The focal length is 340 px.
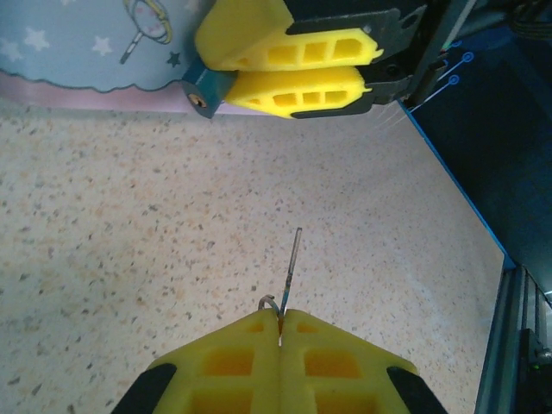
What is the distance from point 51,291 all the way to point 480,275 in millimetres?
500

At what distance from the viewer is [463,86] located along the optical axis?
2.058 ft

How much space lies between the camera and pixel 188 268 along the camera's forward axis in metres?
0.18

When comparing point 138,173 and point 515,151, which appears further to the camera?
point 515,151

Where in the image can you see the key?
(293, 263)

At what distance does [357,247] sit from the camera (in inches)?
11.62

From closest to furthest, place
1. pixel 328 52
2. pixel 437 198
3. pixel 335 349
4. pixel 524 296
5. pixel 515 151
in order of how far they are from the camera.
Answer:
pixel 335 349
pixel 328 52
pixel 437 198
pixel 524 296
pixel 515 151

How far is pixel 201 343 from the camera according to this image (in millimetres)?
73

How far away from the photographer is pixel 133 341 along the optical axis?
0.475 ft

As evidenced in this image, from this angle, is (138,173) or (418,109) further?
(418,109)

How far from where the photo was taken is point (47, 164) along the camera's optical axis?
15.9cm

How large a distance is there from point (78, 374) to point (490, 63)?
0.73 m

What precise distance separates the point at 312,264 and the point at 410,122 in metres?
0.49

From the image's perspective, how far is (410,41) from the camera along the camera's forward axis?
0.13 metres

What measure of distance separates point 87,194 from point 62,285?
47 millimetres

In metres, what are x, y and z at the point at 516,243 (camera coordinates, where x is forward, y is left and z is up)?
(0.626, -0.453, -0.070)

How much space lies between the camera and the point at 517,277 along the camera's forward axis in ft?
1.95

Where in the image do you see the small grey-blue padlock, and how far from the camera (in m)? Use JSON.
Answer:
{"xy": [203, 90], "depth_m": 0.130}

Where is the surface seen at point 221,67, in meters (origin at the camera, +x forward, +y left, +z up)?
(0.127, 0.021, 0.053)
